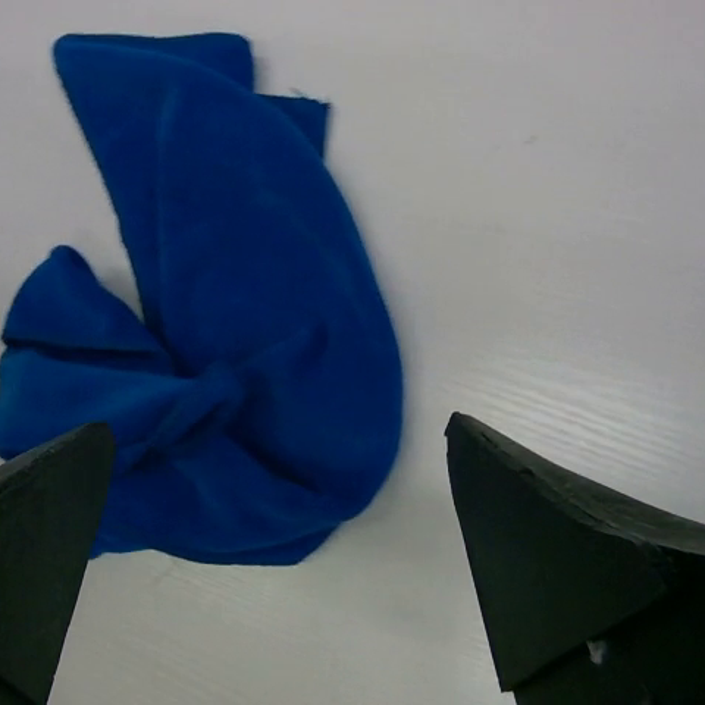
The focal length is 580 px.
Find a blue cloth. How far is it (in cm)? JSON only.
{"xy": [251, 403], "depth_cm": 29.4}
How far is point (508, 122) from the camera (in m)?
0.30
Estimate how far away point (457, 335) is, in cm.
29.6
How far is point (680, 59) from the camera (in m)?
0.29
